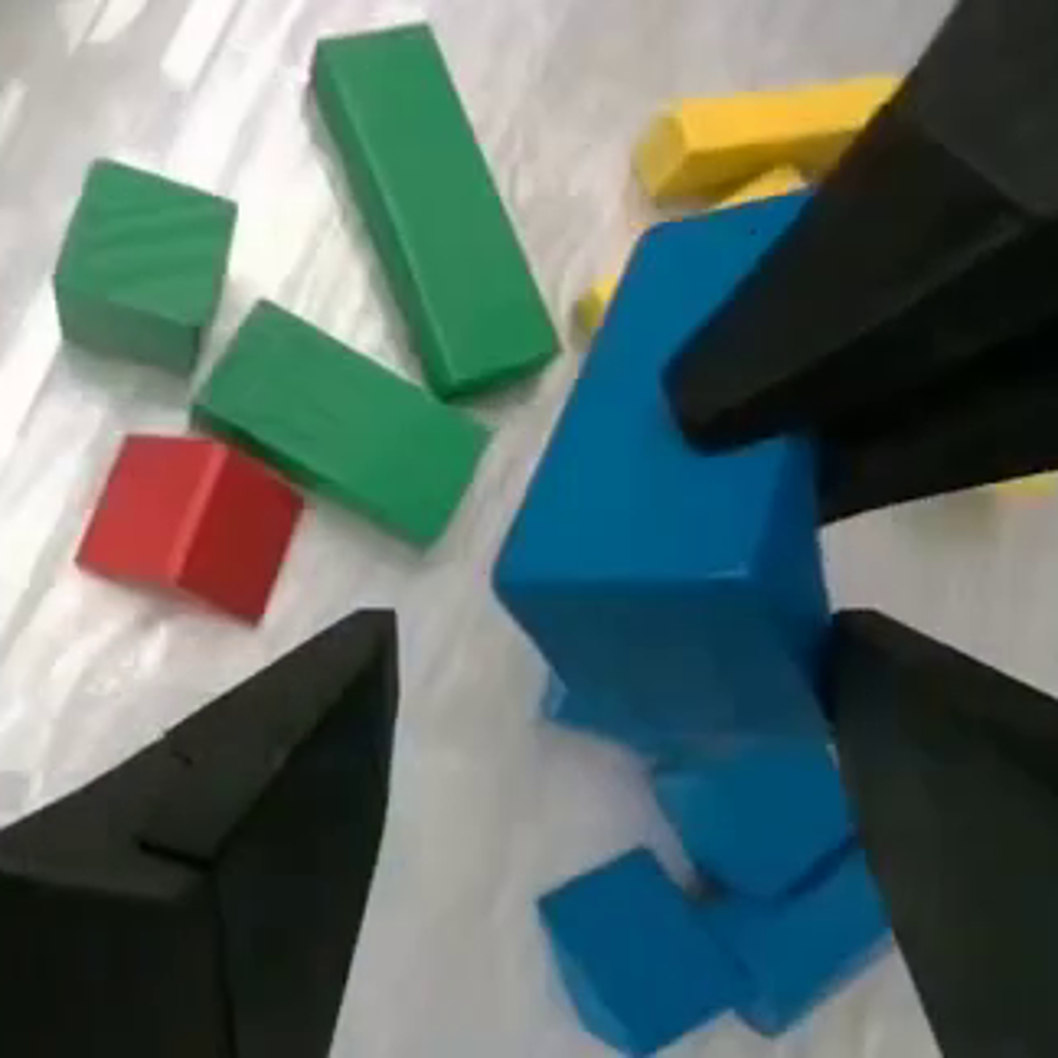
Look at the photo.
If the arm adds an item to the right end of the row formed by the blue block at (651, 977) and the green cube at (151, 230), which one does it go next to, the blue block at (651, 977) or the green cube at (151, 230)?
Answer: the blue block
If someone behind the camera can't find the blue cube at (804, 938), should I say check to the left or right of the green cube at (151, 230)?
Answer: right
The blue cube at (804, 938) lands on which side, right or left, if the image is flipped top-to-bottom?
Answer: right
